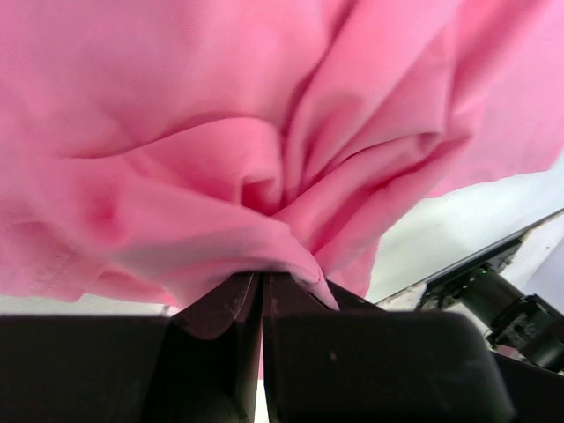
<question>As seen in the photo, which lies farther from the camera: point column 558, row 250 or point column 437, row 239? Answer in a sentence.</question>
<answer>Given point column 558, row 250 and point column 437, row 239, the farther one from the lens is point column 558, row 250.</answer>
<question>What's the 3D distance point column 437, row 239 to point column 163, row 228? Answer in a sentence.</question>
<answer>The straight-line distance between point column 437, row 239 and point column 163, row 228 is 304 millimetres.</answer>
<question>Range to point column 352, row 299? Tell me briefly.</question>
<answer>Point column 352, row 299 sits 89 millimetres from the camera.</answer>
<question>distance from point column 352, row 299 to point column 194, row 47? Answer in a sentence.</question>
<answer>distance from point column 352, row 299 to point column 194, row 47 is roughly 97 millimetres</answer>
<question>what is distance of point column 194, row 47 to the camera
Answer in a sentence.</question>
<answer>Measured from the camera, point column 194, row 47 is 117 millimetres away.</answer>
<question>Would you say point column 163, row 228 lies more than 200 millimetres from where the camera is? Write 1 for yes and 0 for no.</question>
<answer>0</answer>
